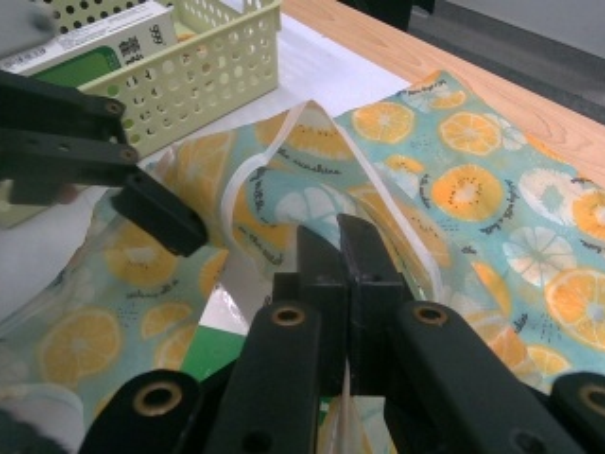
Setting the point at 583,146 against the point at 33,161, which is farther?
the point at 583,146

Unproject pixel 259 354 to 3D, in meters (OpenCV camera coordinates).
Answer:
(-0.006, 0.019, 0.062)

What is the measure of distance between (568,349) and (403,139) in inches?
7.34

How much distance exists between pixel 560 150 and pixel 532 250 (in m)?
0.139

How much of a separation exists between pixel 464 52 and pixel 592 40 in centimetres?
39.2

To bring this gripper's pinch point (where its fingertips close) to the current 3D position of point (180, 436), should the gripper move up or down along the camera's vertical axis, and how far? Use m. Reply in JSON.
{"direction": "down", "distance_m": 0.020}

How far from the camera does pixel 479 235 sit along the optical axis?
0.921 feet

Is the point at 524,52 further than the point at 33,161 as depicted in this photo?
Yes

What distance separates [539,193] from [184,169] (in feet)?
0.809

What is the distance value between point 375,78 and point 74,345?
34.4 centimetres

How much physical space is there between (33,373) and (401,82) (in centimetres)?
37.9

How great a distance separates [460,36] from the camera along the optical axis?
5.208ft

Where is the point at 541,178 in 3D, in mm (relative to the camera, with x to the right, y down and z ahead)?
(172, -35, 298)

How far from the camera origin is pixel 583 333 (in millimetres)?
237

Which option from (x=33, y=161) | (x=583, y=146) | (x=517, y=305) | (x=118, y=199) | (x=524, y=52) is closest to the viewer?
(x=33, y=161)

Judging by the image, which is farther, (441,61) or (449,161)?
(441,61)

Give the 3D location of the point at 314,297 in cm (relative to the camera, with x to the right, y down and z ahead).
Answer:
(0.2, 1.4, 8.0)

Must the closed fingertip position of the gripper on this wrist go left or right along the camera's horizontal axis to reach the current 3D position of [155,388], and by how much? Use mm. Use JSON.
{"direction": "left", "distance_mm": 28}

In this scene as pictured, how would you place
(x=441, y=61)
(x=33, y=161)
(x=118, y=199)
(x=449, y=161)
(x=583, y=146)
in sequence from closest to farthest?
(x=33, y=161) → (x=118, y=199) → (x=449, y=161) → (x=583, y=146) → (x=441, y=61)

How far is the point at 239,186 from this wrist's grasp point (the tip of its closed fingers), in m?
0.057

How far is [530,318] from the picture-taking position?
24.5 centimetres

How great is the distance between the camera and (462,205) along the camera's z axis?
0.967ft

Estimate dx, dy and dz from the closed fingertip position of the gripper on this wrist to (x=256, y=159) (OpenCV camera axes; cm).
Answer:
(-2.5, -3.2, 4.7)

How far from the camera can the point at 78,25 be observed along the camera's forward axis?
1.406 ft

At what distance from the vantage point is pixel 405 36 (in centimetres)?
48.1

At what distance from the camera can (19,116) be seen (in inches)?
6.01

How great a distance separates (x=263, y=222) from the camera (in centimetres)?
14.9
